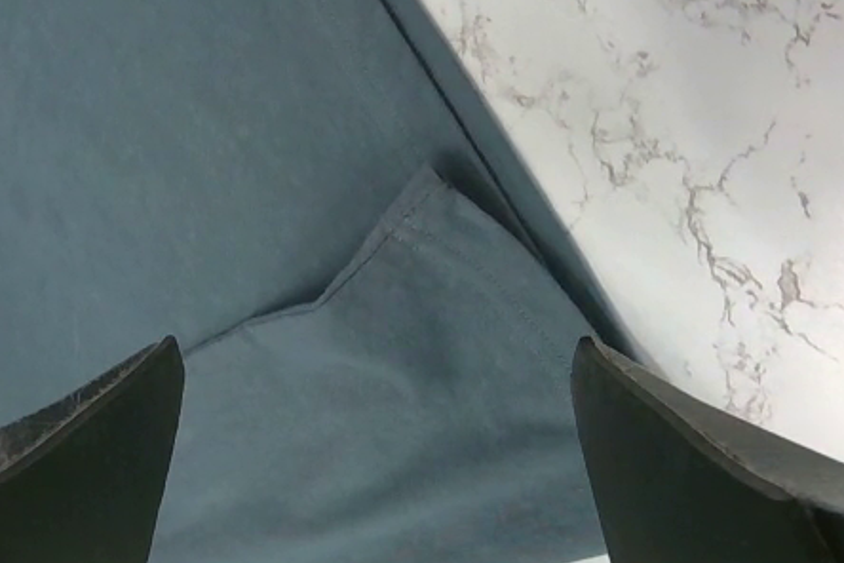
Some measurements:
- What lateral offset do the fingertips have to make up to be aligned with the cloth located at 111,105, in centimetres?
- Left 10.3cm
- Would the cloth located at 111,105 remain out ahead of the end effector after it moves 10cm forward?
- Yes
